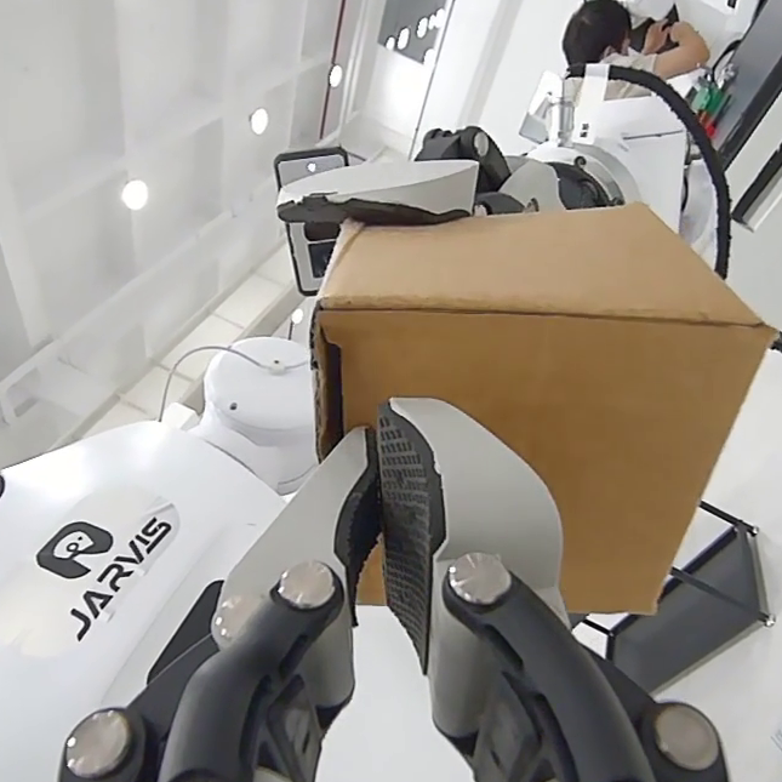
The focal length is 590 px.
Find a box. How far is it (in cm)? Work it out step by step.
Position in the image: (547, 392)
Endpoints: (326, 281), (718, 457)
Apparent size = √((718 − 326)² + (457 − 281)²) = 430 px
True size ≈ 9.2 cm
Depth = focal length × true size / apparent size = 590 × 9.2 / 430 = 12.6 cm
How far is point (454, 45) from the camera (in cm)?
606.8
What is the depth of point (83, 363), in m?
4.96
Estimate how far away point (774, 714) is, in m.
1.42
